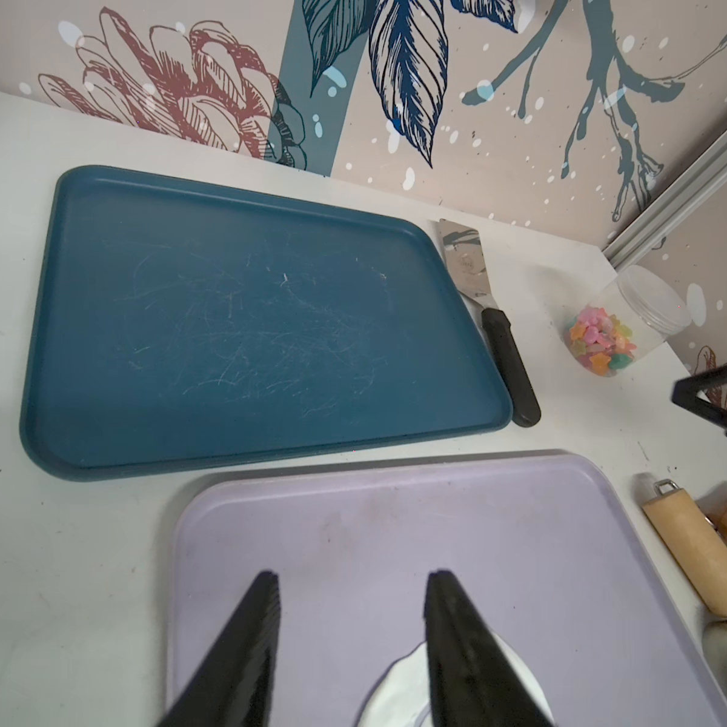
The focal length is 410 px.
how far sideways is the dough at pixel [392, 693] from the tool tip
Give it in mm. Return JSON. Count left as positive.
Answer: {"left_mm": -22}
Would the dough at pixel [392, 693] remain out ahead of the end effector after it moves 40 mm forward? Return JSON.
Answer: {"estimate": true}
